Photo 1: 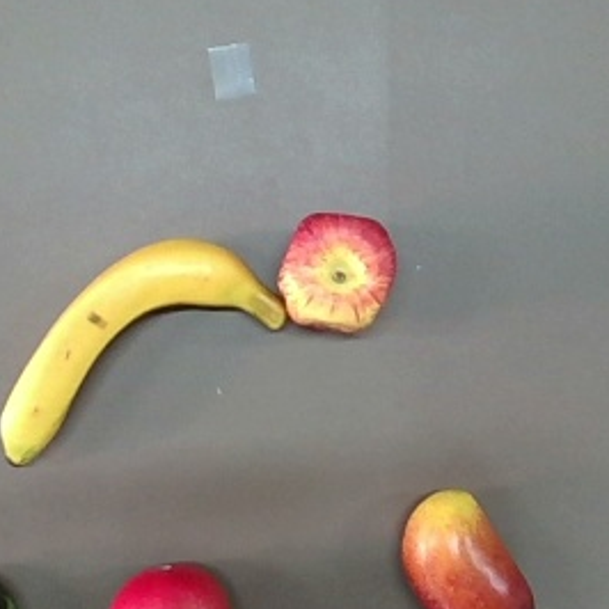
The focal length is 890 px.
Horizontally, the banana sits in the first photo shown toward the left.
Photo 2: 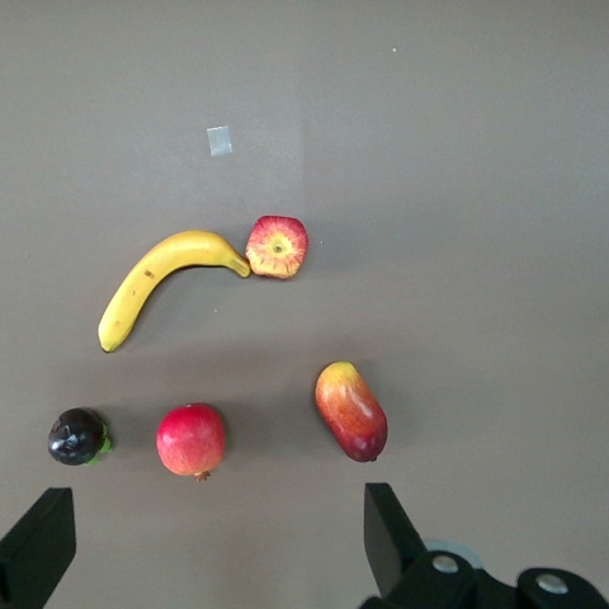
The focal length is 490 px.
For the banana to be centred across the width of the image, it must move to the right.
